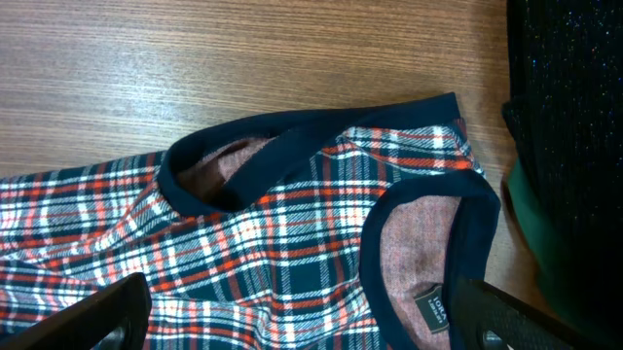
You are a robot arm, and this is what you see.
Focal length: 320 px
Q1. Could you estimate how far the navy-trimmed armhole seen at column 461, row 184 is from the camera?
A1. 8.0 in

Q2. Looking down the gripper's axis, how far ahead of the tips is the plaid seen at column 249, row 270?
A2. 4.1 in

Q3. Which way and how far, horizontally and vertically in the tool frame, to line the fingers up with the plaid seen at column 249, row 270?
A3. 1.7 in left, 3.3 in down

